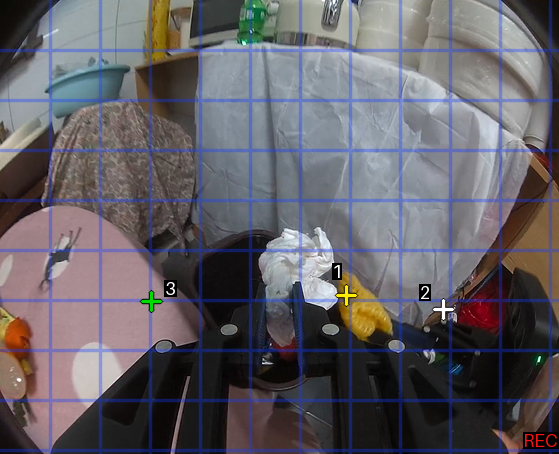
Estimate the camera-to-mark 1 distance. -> 6.5in
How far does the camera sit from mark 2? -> 14.5in
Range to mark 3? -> 6.6in
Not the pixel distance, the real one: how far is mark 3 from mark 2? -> 21.6in
